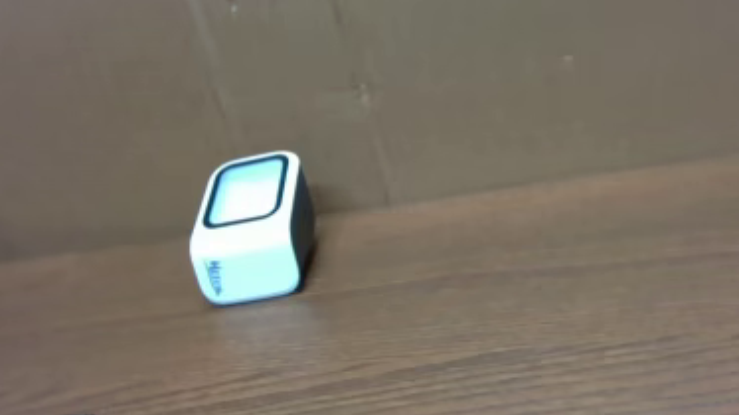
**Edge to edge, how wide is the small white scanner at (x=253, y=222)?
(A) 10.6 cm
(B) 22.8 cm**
A

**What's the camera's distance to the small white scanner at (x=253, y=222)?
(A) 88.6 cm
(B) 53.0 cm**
B

